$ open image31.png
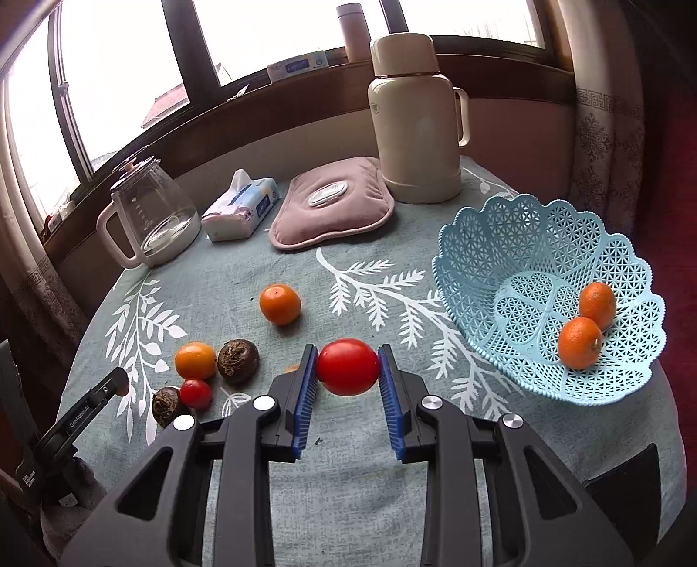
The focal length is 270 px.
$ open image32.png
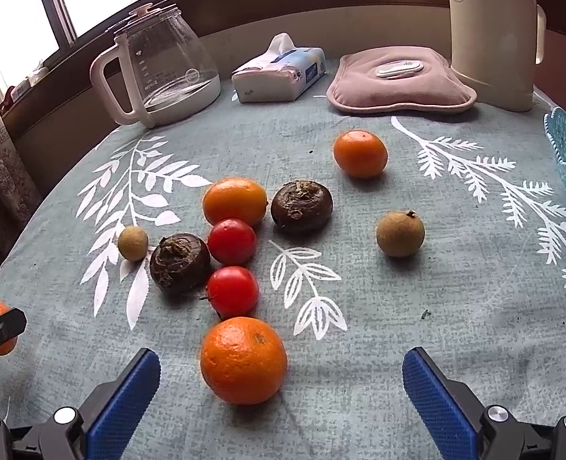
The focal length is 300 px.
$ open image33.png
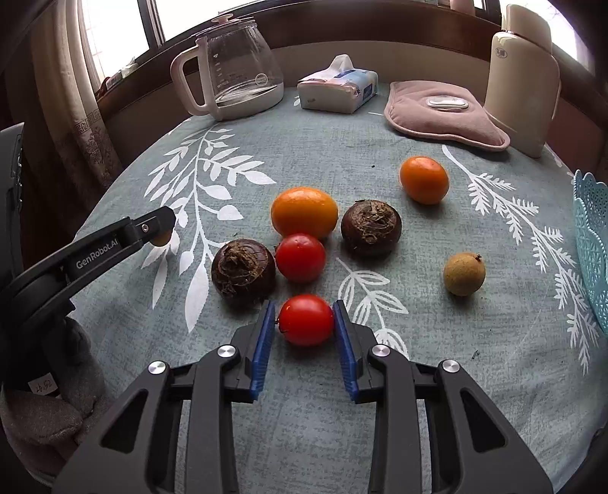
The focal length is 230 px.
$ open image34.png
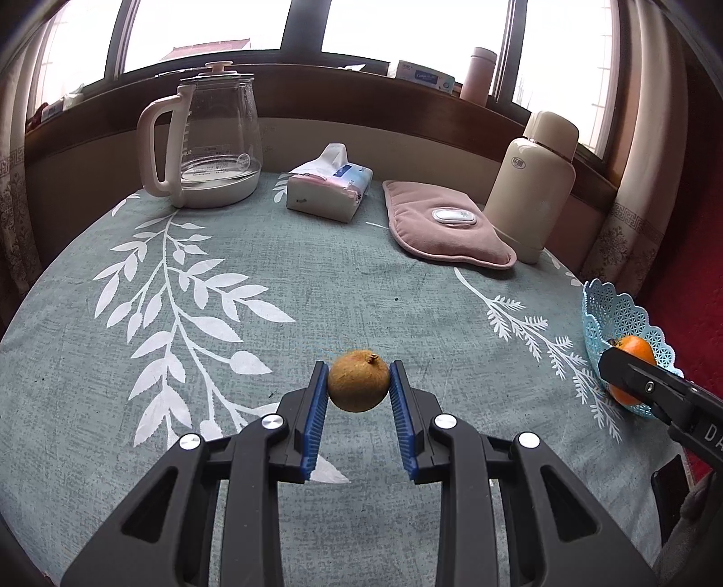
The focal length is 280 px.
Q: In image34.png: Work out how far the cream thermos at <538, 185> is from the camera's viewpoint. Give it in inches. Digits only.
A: 12.6
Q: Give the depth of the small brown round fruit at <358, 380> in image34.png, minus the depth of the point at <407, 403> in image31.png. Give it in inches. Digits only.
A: 1.2
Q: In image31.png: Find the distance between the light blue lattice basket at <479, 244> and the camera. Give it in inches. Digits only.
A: 9.1
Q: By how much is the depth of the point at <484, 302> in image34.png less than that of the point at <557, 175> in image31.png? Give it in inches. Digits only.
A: 12.9
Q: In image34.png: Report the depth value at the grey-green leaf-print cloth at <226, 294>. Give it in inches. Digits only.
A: 8.3
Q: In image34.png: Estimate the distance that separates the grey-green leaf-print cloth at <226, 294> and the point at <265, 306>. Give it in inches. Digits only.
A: 1.5
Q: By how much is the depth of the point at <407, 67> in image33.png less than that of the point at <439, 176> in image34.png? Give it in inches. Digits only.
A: 7.6
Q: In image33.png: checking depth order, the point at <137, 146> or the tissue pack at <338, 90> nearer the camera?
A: tissue pack at <338, 90>
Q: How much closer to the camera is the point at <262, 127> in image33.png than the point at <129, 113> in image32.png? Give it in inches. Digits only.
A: 4.7
